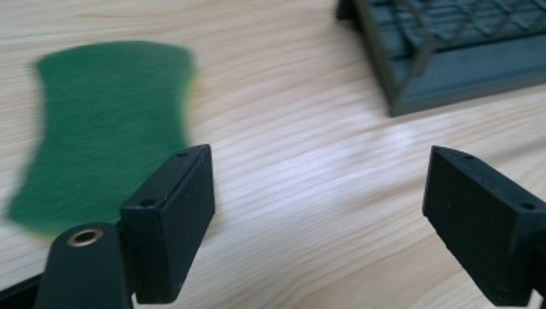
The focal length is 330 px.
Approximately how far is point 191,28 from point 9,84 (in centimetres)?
10.8

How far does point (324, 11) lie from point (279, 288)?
197mm

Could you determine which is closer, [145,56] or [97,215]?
[97,215]

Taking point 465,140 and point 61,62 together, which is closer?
point 61,62

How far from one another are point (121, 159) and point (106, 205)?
0.020 meters

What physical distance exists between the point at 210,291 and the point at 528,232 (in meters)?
0.116

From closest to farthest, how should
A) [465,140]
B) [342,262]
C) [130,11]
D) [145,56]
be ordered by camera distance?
1. [342,262]
2. [145,56]
3. [465,140]
4. [130,11]

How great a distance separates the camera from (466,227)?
0.080 metres

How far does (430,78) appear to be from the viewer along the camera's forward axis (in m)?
0.189

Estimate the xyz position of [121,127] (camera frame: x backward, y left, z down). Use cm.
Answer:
(-14.5, 6.5, -1.2)

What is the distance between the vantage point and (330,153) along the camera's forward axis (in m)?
0.178

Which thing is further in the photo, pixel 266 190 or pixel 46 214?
pixel 266 190

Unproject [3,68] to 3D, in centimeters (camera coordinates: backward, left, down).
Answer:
(-19.3, 15.4, -4.9)

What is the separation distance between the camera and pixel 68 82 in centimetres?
15.7

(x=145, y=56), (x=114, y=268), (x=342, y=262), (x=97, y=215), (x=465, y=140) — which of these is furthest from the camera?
(x=465, y=140)

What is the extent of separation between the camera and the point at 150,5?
0.232 metres

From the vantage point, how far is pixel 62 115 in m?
0.147

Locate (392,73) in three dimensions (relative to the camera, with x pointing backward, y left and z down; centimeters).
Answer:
(-18.3, -6.8, -4.6)

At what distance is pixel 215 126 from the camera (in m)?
0.183

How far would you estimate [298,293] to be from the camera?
0.465ft

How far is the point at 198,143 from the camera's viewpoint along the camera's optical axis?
0.580ft

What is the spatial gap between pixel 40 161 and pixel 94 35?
111mm
